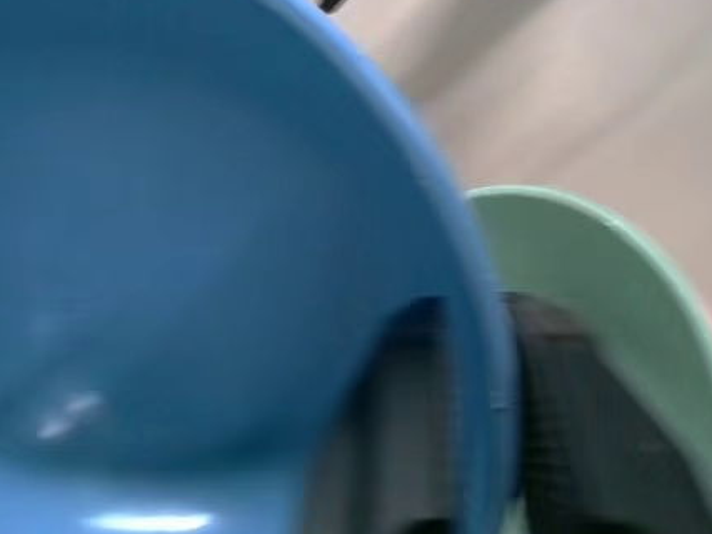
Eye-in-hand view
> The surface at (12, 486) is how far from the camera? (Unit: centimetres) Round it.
approximately 14 centimetres
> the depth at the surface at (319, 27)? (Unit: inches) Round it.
approximately 3 inches
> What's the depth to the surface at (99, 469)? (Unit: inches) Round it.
approximately 6 inches
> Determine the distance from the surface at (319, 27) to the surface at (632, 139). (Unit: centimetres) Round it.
approximately 21 centimetres
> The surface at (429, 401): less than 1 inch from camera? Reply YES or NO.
NO
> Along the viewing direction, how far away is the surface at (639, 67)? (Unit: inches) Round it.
approximately 10 inches
